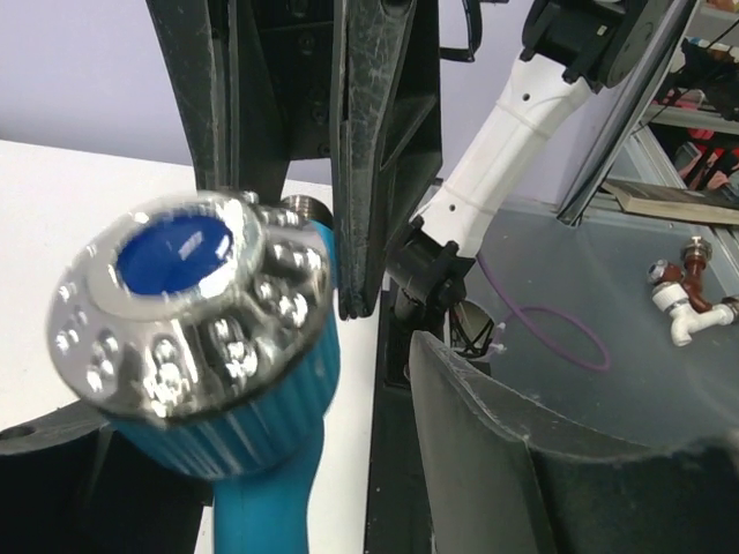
Determine whether the spot at (433, 356) or the spot at (390, 341) is closer to the camera.
spot at (433, 356)
Which is closer to where the photo was taken from, the spot at (667, 52) or the spot at (601, 146)?
spot at (667, 52)
If I'm looking through this camera, how far away is the spot at (277, 96) in cm?
17.7
Estimate the distance from the camera to the spot at (567, 449). (Unit: cm)
6.2
Say the depth of the spot at (694, 227). (Unit: cm)
84.0
